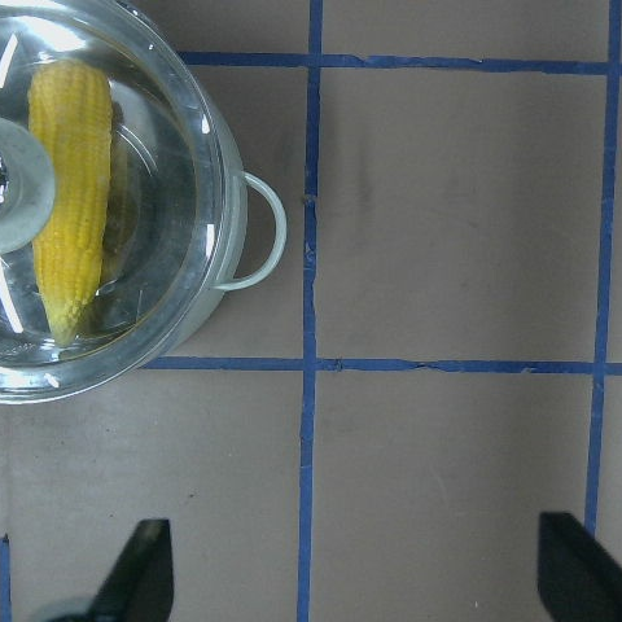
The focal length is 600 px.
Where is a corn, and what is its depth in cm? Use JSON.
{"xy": [71, 106], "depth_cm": 37.3}
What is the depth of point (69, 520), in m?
0.478
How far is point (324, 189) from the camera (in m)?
0.473
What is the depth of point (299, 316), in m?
0.478
